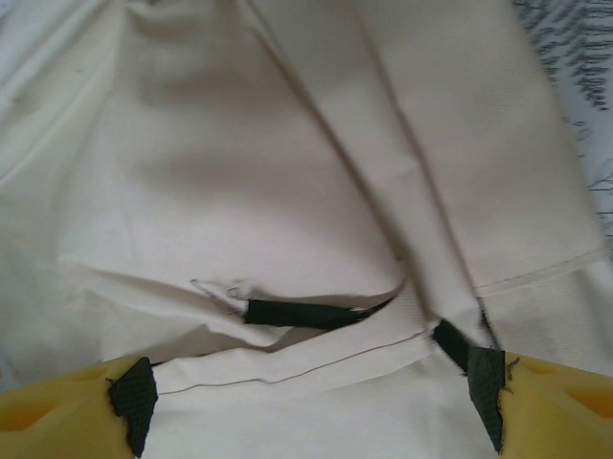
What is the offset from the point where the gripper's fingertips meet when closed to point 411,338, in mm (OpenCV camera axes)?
(39, 7, 53)

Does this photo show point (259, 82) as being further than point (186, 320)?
No

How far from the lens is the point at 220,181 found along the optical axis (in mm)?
152

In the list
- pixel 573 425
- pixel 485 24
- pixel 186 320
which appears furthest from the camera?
pixel 186 320

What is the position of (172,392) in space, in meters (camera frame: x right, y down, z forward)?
(-0.081, 0.097, 0.221)

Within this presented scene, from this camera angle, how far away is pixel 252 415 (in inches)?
8.41

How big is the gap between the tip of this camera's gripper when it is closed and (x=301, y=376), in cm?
8.2

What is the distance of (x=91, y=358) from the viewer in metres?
0.251

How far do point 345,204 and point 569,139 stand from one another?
0.090 m

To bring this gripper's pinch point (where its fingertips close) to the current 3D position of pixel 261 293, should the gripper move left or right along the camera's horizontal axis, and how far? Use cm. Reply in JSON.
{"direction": "left", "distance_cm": 2.2}

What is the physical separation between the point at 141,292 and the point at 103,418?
5.05 inches

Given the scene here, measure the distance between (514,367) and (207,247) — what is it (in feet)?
0.416

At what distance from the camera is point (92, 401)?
6.9 centimetres

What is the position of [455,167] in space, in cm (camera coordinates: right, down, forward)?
(5.7, -2.4, 14.6)

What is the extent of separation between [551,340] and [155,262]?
181mm

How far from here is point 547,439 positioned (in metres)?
0.067

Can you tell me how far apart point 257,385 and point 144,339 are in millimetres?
78

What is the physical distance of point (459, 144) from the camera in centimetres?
14.4

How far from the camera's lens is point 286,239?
0.511ft

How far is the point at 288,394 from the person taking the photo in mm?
179

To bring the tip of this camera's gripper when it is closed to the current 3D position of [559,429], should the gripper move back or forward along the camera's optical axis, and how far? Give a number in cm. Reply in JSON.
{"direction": "back", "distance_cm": 3.0}

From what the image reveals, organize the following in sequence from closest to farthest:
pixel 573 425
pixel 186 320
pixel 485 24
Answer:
pixel 573 425, pixel 485 24, pixel 186 320

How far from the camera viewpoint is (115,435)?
0.076 m

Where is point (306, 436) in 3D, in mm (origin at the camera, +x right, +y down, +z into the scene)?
(-1, 114, 204)

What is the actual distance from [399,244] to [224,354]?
104mm

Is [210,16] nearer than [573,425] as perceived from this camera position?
No

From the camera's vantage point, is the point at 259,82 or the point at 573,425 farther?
the point at 259,82
